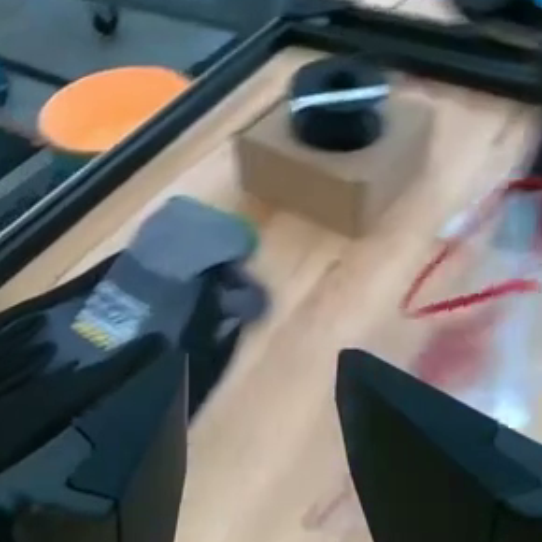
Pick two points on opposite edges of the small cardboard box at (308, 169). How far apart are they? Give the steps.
Real size ≈ 13.8 cm
Opposite edges: (239, 173), (424, 163)
Apparent size = √((424 − 239)² + (173 − 163)²) = 185 px
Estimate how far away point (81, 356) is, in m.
0.357
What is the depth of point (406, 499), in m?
0.078
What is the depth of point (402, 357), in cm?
35.5
